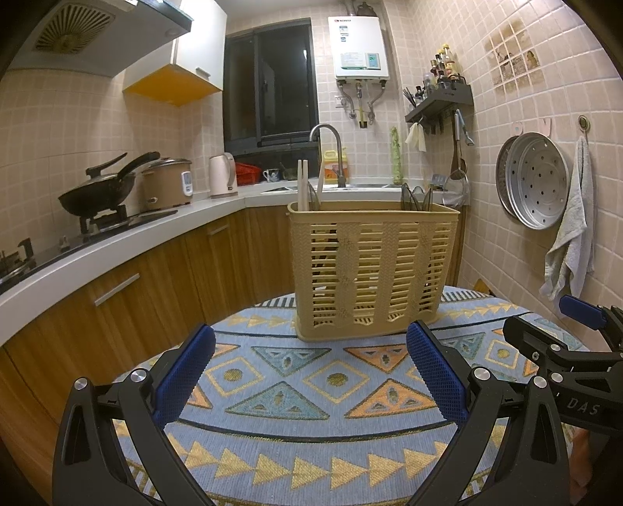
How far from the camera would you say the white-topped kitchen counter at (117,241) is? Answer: Roughly 370 millimetres.
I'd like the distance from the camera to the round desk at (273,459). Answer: 128 millimetres, roughly.
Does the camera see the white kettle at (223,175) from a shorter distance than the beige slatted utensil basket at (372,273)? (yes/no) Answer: No
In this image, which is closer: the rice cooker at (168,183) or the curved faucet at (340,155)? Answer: The rice cooker.
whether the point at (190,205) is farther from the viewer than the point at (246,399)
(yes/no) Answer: Yes
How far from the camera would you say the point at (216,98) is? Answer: Its depth is about 1310 millimetres.
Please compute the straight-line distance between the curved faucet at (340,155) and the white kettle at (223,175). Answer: ~676 millimetres
